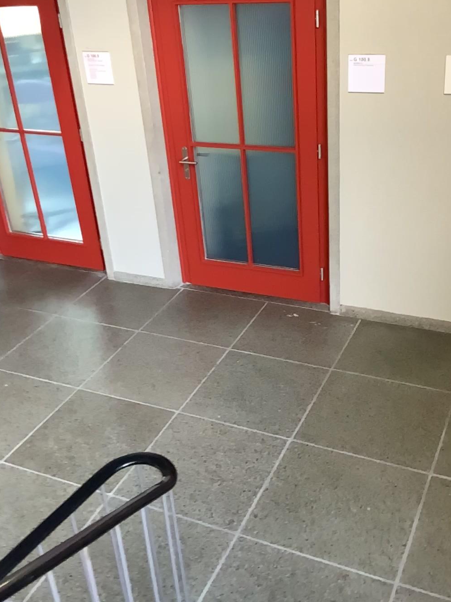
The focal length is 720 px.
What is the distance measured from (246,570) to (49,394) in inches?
70.4

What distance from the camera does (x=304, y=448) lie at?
3.74 metres

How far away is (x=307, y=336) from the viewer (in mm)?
4675

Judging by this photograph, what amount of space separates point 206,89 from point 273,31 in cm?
63

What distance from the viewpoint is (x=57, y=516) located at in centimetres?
215

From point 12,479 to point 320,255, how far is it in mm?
2355

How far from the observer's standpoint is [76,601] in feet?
8.88

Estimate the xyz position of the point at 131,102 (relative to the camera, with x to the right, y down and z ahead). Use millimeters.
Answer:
(-632, -1330, 4815)

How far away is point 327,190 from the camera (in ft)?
14.7

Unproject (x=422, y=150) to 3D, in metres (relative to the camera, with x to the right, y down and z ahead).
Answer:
(1.14, -0.87, 4.12)

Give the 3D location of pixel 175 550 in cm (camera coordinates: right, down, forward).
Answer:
(-17, 82, 241)

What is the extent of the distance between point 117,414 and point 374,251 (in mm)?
1891

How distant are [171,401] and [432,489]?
1.54 m

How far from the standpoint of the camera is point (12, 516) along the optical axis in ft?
11.4

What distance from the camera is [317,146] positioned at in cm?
441

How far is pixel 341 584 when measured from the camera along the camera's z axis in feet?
9.81

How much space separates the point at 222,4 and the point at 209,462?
8.71 ft

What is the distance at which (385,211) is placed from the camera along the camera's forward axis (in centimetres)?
440
